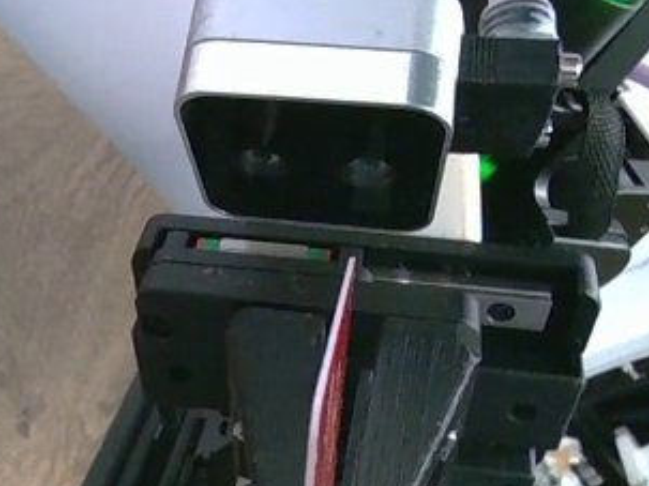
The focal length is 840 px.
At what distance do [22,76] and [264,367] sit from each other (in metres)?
0.554

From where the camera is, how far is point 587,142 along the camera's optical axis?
0.253 meters

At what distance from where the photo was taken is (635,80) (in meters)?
0.333

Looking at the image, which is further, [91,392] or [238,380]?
[91,392]

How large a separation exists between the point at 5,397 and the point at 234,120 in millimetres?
356

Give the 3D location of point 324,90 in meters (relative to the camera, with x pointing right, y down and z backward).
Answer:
(0.000, -0.022, -0.125)

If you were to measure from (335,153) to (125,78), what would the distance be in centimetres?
63.8

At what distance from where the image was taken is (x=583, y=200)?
0.854 ft

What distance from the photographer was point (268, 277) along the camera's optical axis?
0.175m

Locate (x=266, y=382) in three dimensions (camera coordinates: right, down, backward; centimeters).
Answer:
(-1.1, 2.7, -15.8)

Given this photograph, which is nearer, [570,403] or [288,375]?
[288,375]

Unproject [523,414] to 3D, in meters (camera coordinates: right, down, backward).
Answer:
(0.046, 0.040, -0.194)

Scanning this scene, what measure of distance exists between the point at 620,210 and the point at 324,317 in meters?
0.159

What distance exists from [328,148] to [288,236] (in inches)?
1.93

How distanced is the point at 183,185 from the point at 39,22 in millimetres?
184

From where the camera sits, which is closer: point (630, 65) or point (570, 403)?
point (570, 403)

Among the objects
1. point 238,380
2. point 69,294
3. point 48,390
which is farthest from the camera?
point 69,294

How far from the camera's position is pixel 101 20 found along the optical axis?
2.354 feet

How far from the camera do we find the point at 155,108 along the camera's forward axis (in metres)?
0.746

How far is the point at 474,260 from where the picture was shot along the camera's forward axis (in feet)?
0.598

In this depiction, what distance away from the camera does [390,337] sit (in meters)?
0.165

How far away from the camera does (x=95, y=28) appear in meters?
0.721

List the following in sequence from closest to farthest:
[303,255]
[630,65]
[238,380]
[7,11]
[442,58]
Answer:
[442,58] < [238,380] < [303,255] < [630,65] < [7,11]
